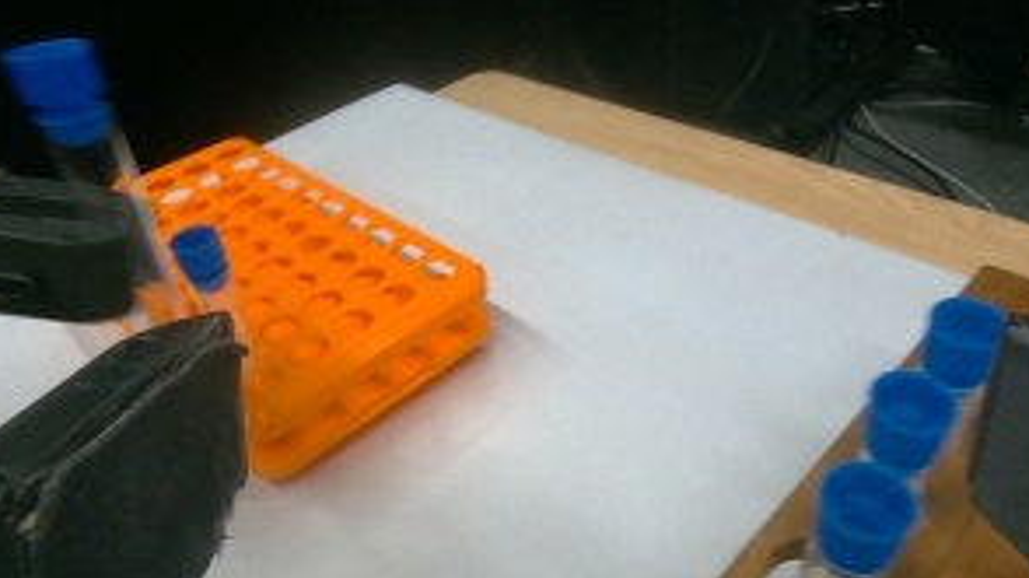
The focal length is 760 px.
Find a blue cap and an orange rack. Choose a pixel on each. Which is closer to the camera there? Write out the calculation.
Blue cap: pixel (866, 499), depth ≈ 13.8 cm
Orange rack: pixel (362, 296), depth ≈ 33.2 cm
Comparison: 13.8 < 33.2
Closer: blue cap
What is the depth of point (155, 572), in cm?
7.0
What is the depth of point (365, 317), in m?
0.33
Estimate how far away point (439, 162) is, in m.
0.53
